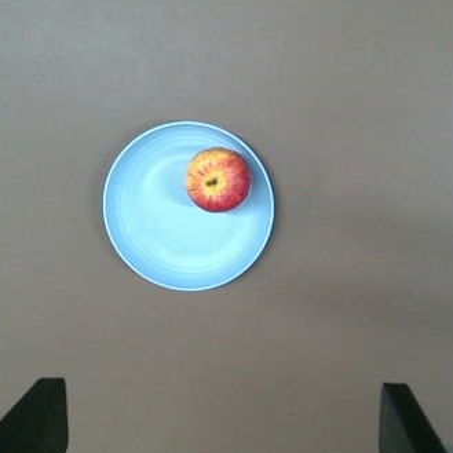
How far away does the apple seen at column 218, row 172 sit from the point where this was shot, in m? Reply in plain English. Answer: Seen from the camera, the apple seen at column 218, row 172 lies at a depth of 0.581 m.
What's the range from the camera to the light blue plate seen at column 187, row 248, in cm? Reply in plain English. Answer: The depth of the light blue plate seen at column 187, row 248 is 65.0 cm.
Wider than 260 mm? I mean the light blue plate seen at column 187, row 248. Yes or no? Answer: No.
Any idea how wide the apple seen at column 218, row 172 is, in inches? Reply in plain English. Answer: Measured across, the apple seen at column 218, row 172 comes to 2.8 in.
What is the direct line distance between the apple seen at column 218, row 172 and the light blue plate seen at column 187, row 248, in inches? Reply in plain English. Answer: distance from the apple seen at column 218, row 172 to the light blue plate seen at column 187, row 248 is roughly 4.7 in
